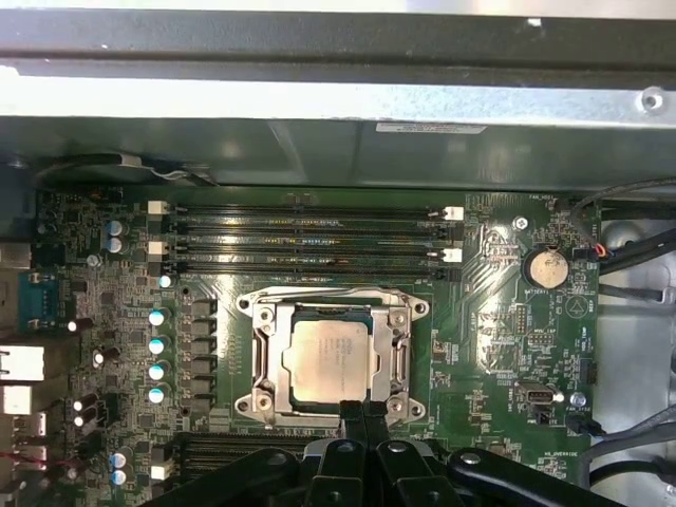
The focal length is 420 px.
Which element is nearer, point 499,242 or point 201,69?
point 201,69

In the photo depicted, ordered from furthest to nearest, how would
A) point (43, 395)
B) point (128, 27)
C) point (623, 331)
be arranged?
point (623, 331), point (43, 395), point (128, 27)

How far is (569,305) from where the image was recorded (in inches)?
8.83

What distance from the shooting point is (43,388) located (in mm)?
207

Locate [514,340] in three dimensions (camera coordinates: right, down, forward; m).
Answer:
(0.097, 0.044, 0.225)

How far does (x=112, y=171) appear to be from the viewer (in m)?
0.192

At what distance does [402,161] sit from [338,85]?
0.089 meters

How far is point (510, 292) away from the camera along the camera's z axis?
0.224 meters

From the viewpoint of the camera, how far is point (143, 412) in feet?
0.747

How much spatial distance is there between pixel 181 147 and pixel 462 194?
141 mm

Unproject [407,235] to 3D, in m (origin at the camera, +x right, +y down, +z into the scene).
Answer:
(0.038, -0.012, 0.221)

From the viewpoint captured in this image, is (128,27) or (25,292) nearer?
(128,27)

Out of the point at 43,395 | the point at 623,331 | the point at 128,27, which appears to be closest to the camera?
the point at 128,27

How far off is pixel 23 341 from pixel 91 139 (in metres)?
0.118

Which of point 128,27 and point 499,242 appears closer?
point 128,27

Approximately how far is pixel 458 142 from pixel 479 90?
6.0cm

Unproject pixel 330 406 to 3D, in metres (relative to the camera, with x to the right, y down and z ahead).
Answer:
(-0.003, 0.079, 0.222)

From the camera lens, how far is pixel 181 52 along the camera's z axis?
0.240ft

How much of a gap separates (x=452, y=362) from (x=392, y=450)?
122mm

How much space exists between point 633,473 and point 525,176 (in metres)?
0.192

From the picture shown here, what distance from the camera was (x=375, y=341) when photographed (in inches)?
8.58

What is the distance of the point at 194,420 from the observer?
228mm

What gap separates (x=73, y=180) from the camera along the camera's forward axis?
0.205 metres
